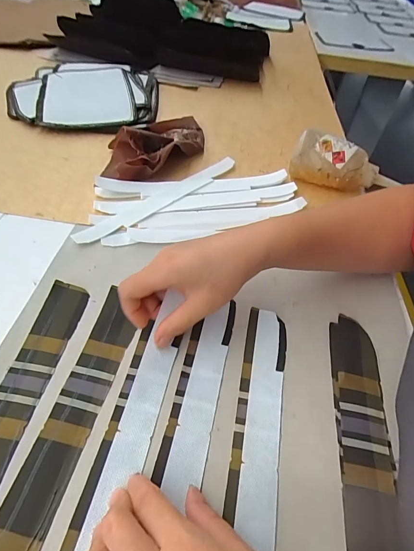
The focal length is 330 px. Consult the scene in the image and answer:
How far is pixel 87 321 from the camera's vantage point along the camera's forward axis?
30.5cm

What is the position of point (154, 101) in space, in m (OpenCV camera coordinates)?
(-0.095, -0.318, 0.610)

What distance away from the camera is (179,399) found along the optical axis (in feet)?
0.881

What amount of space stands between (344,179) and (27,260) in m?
0.401

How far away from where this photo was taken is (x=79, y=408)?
257mm

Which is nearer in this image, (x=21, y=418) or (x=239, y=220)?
(x=21, y=418)

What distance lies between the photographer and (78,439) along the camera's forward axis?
0.797 feet

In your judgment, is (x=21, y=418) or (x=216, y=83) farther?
(x=216, y=83)

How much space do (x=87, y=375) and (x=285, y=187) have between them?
0.344 metres

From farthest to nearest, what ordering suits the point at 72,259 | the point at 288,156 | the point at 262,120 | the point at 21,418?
1. the point at 262,120
2. the point at 288,156
3. the point at 72,259
4. the point at 21,418

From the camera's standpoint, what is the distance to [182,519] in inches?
7.06

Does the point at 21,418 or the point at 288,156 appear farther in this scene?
the point at 288,156

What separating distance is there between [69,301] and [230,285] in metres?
0.160

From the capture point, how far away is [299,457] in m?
0.246

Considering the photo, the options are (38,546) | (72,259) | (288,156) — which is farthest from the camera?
(288,156)

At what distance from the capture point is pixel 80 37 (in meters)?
0.674

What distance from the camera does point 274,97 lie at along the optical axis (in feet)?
2.221

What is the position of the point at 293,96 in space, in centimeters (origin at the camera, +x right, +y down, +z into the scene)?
(18.0, -37.6, 70.0)

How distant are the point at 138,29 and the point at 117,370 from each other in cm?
70.4

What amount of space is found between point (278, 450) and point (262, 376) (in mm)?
58

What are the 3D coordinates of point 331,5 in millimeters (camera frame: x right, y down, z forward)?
(477, -1035, 1276)

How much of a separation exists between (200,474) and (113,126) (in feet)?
1.622

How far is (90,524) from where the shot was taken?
0.693 feet
